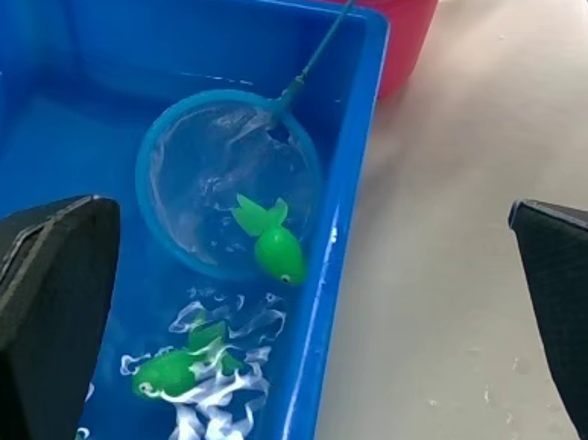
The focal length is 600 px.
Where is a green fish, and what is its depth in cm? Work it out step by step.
Location: (166, 374)
Edge pixels: (132, 379), (221, 342)
Size in the image = sqrt((221 - 132)^2 + (379 - 342)^2) = 96 px
Real size ≈ 3.4 cm
Distance from the camera = focal length * real size / size in the image = 600 * 3.4 / 96 = 21.2 cm
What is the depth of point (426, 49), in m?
0.406
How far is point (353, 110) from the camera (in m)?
0.234
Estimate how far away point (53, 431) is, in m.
0.070
